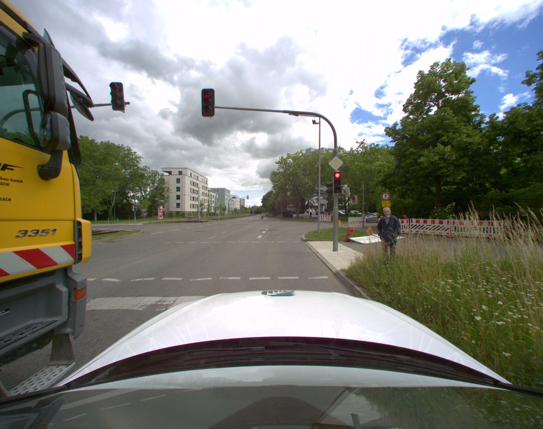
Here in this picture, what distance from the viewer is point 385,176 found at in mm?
15716

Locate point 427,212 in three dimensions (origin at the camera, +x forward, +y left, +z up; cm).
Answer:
(1569, -1178, 4)

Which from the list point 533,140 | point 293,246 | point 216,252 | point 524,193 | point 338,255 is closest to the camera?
point 338,255

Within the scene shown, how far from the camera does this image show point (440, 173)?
12.3 meters

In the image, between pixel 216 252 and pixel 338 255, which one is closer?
pixel 338 255

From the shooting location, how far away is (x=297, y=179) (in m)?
42.0

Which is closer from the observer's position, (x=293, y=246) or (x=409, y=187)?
(x=293, y=246)

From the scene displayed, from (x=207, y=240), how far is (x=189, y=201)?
69.2 m

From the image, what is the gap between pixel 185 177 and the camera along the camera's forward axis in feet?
236

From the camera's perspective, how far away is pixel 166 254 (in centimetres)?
794

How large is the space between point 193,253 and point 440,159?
1458 cm

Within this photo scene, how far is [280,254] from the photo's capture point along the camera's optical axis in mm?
7577

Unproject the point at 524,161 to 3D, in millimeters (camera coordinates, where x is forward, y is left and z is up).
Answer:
(12181, -14965, 3061)

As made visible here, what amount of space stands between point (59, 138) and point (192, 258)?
243 inches

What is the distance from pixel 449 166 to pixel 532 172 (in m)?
3.36

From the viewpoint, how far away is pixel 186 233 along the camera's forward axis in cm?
1608

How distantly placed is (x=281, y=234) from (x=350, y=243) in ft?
17.5

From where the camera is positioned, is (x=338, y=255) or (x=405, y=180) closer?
(x=338, y=255)

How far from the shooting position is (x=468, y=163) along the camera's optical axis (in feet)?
42.1

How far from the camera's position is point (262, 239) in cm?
1175

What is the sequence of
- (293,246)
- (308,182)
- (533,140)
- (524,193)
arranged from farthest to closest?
(308,182), (533,140), (524,193), (293,246)

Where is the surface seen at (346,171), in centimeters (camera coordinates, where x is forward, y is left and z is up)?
(3646, -1278, 736)

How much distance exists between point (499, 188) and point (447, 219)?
119 inches
